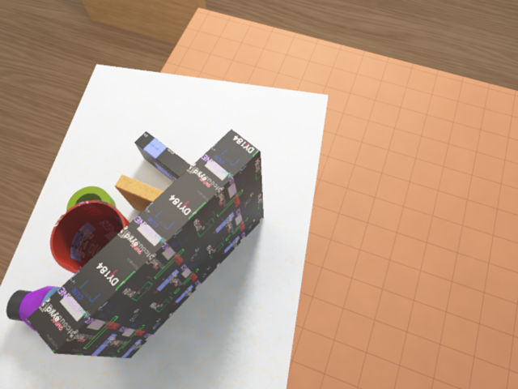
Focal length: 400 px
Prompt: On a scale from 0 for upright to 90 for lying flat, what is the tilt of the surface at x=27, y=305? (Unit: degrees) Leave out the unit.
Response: 63

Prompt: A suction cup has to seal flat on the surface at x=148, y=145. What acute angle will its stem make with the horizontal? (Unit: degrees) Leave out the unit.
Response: 89

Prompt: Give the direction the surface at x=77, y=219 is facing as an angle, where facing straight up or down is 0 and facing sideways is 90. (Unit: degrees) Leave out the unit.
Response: 89

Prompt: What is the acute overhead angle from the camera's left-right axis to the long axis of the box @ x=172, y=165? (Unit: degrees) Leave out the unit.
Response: 39

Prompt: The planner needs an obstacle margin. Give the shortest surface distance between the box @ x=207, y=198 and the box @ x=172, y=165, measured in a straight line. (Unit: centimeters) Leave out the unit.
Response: 5.3

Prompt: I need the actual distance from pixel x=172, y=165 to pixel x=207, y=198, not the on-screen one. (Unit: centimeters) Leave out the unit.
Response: 15.9

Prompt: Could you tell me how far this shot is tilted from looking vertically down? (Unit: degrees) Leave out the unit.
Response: 23

